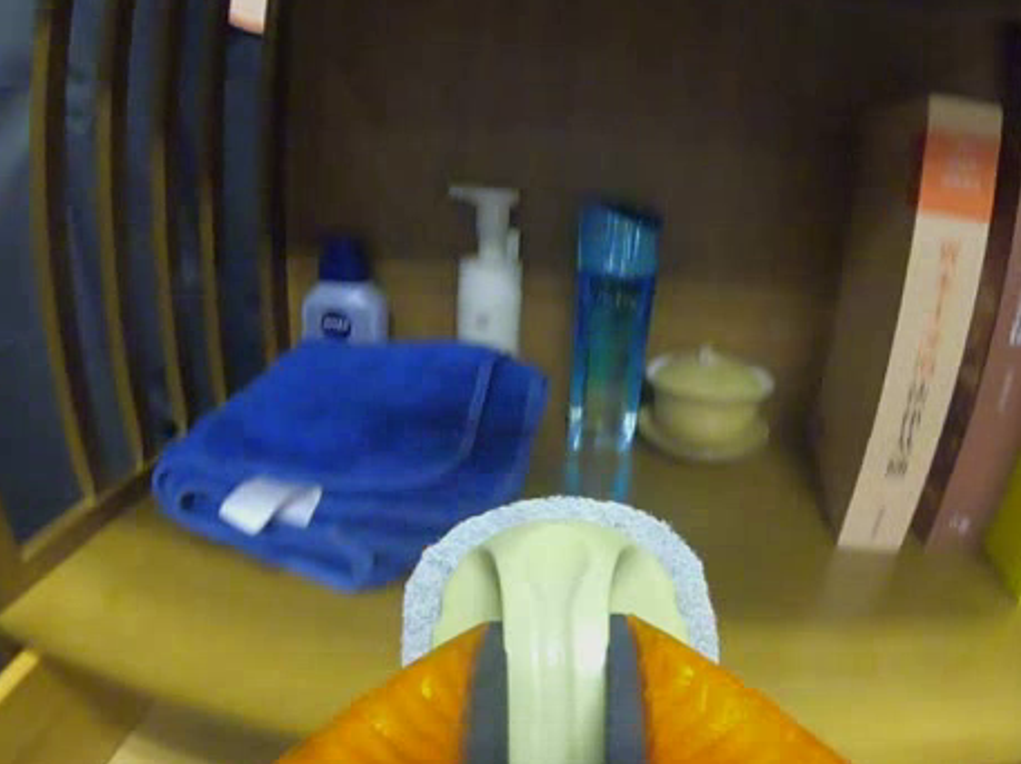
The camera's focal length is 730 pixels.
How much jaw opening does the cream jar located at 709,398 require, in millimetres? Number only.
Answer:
85
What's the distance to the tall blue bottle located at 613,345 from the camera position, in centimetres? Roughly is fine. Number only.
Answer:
49
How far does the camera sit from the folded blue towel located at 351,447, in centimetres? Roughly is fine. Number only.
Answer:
35
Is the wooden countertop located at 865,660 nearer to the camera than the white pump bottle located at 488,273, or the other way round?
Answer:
wooden countertop
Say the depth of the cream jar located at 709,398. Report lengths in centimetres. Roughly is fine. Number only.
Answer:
46
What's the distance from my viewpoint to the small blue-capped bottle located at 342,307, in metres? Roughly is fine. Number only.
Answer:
0.51
